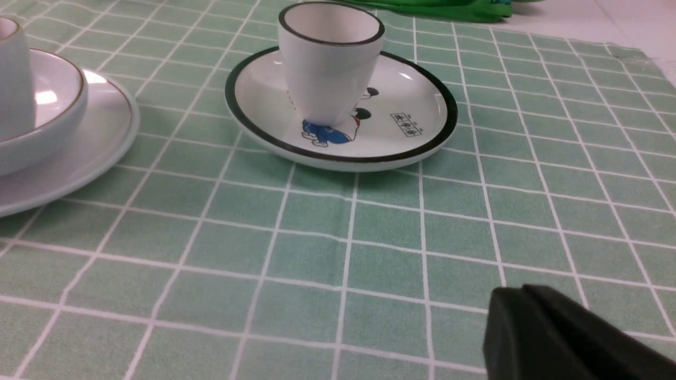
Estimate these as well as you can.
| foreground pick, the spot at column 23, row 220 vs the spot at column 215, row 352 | the spot at column 215, row 352 |
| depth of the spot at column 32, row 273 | 265 mm |
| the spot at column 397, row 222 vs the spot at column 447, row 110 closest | the spot at column 397, row 222 |
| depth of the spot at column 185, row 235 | 299 mm |
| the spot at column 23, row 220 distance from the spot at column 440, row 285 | 257 mm |
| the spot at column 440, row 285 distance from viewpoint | 294 mm |
